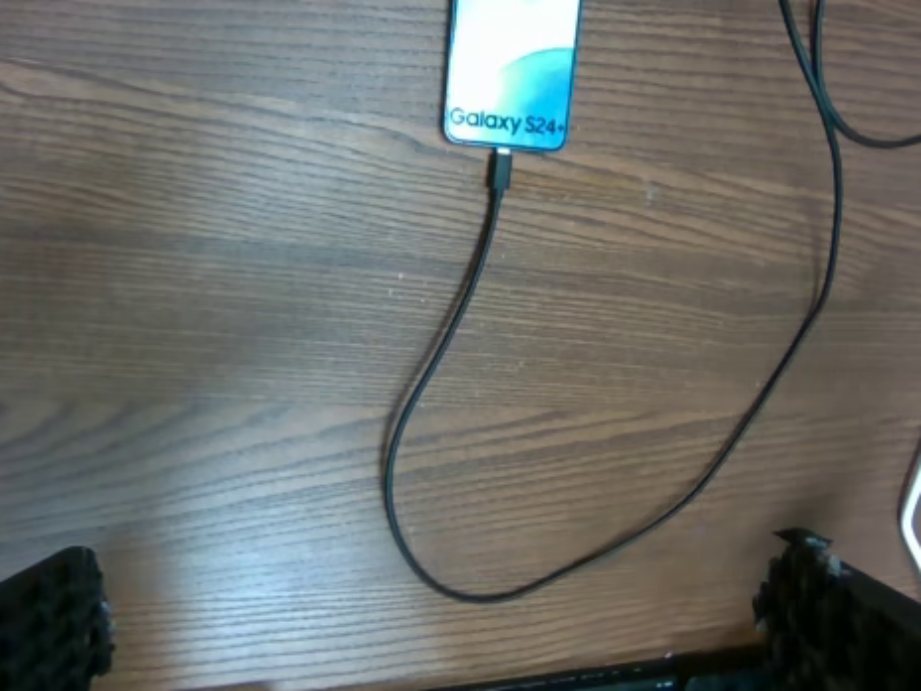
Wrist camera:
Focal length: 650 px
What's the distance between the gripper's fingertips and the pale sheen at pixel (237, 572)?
32.6 cm
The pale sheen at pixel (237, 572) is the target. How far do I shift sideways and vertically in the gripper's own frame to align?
10.7 cm left, then 21.6 cm down
